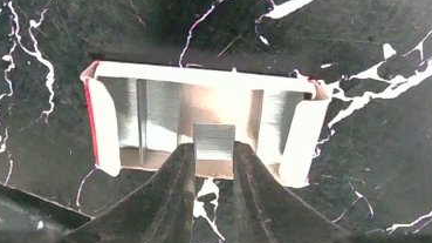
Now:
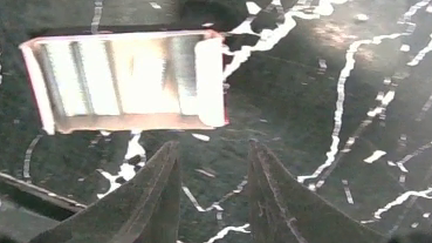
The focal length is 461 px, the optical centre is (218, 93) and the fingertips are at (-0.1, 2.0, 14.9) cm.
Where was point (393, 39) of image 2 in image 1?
out of view
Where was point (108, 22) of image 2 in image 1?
[197, 55]
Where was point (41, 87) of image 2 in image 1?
[104, 121]
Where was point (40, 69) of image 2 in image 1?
[104, 102]
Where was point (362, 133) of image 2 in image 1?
out of view
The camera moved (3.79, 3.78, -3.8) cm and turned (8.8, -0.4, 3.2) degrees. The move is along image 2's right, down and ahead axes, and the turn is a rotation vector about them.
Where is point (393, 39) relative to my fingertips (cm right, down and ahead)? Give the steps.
Match in image 1: out of view, so can't triangulate
Depth by eye ≈ 17.8 cm
Right of the camera = (x − centre x) × depth / focal length = (393 − 218) × 17.8 / 461 = 6.8 cm
Down from the camera = (y − centre y) × depth / focal length = (39 − 93) × 17.8 / 461 = -2.1 cm
From the fingertips = (right, down, depth) − fingertips = (6.8, -2.1, 17.8) − (-0.1, 2.0, 14.9) = (6.9, -4.1, 2.9) cm
If I closed now, would that point be between the fingertips? no
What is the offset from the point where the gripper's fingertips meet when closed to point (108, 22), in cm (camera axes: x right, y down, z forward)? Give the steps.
Match in image 1: (197, 55)
Lens distortion: small
Without the rotation = (197, 55) rotated by (-8.8, 0.4, -3.2) degrees = (200, 127)
Parallax in y = 127 − 22 = 105 px
Pixels from centre = 127 − 93 = 34 px
Depth = (focal length × move down − pixels from centre × move ahead) / parallax = (461 × 3.78 − 34 × (-3.8)) / 105 = (1742.58 − (-129.2)) / 105 = 1871.78 / 105 = 17.8 cm
Right of the camera = (x − centre x) × depth / focal length = (108 − 218) × 17.8 / 461 = -4.2 cm
Down from the camera = (y − centre y) × depth / focal length = (22 − 93) × 17.8 / 461 = -2.7 cm
From the fingertips = (right, down, depth) − fingertips = (-4.2, -2.7, 17.8) − (-0.1, 2.0, 14.9) = (-4.1, -4.7, 2.9) cm
If I closed now, would that point be between the fingertips? no
